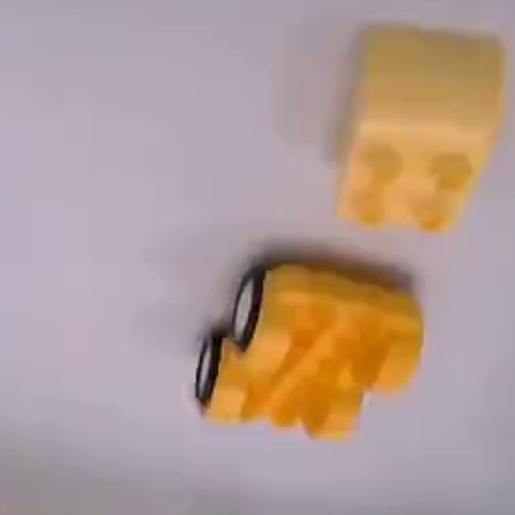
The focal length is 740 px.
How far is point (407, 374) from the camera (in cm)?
24.5
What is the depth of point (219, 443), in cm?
38.9
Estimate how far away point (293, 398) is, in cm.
27.6
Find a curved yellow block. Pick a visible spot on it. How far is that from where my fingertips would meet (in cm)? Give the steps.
Where the fingertips would meet: at (308, 480), depth: about 9.5 cm
Curved yellow block: at (426, 99), depth: about 16.9 cm
Ahead = object depth - fingertip depth = 16.9 - 9.5 = 7.4 cm
Right of the fingertips: about 2.8 cm
Down from the fingertips: about -6.1 cm
Distance = sqrt(ahead^2 + right^2 + down^2) = sqrt(7.4^2 + 2.8^2 + (-6.1)^2) = 10.0 cm
